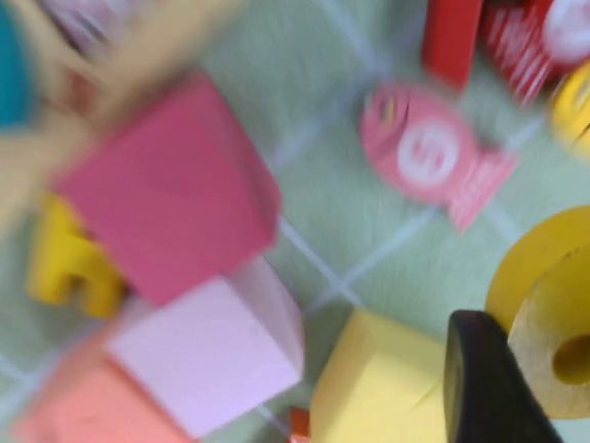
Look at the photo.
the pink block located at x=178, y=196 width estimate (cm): 4.7
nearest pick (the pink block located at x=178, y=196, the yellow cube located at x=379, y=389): pink block
